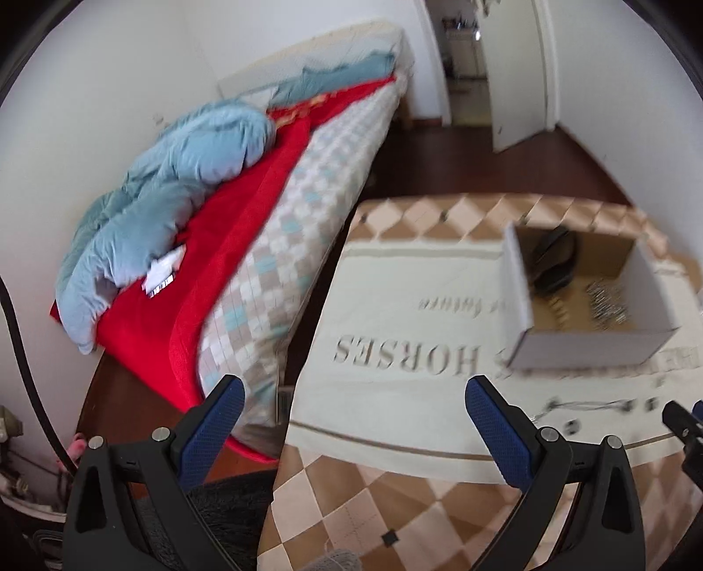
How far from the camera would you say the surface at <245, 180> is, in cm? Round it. The depth is 54 cm.
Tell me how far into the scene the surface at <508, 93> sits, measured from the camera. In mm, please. Looks like 1032 mm.
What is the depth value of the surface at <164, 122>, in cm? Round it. 130 cm or so.
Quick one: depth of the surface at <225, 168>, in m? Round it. It's roughly 0.54 m from the lens.
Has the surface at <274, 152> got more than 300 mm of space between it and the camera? yes
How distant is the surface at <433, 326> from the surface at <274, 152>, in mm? Roughly 587 mm.
